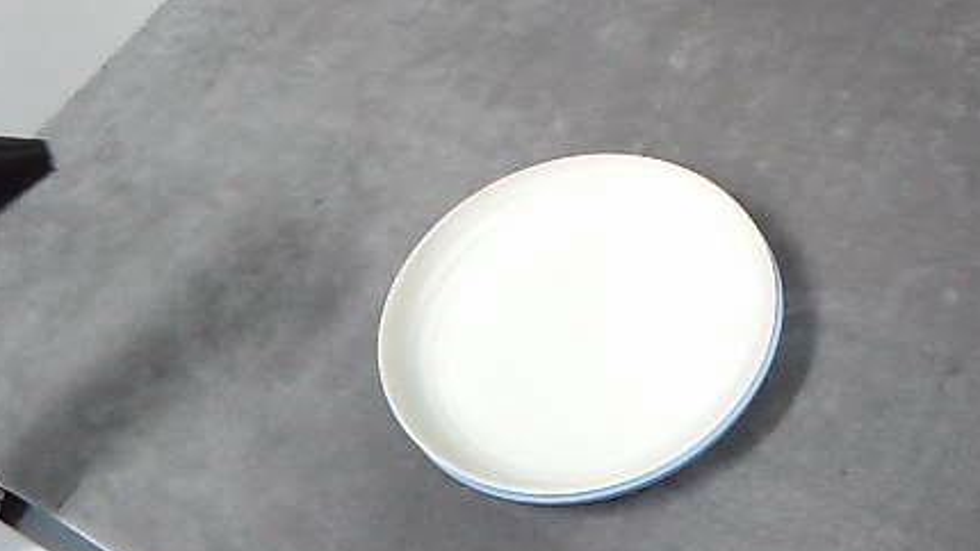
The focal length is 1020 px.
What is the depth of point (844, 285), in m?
0.498
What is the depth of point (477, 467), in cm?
48.8
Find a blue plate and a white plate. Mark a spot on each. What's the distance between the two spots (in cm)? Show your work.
Blue plate: pixel (737, 408), depth ≈ 44.9 cm
White plate: pixel (577, 319), depth ≈ 53.0 cm
Difference across the image ≈ 7.7 cm
Depth difference = 53.0 − 44.9 = 8.1 cm
Total distance = √(difference across the image² + depth difference²) = √(7.7² + 8.1²) = 11.2 cm
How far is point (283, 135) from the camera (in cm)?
73.4
